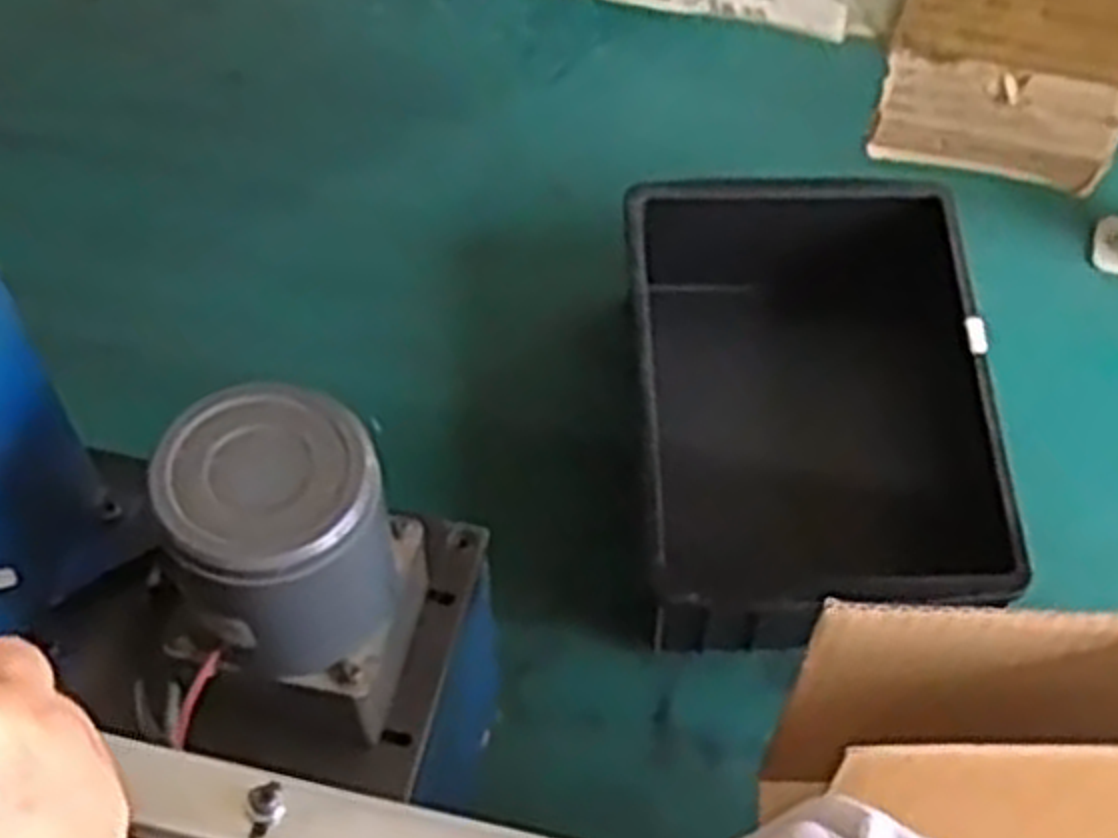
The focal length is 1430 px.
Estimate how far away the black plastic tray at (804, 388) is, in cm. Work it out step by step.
Edge pixels: (789, 181), (789, 650)
Actual span ≈ 27.4 cm
Apparent span = 650 − 181 = 469 px
Distance from the camera = focal length × actual span ÷ apparent span = 1430 × 27.4 ÷ 469 = 83.5 cm
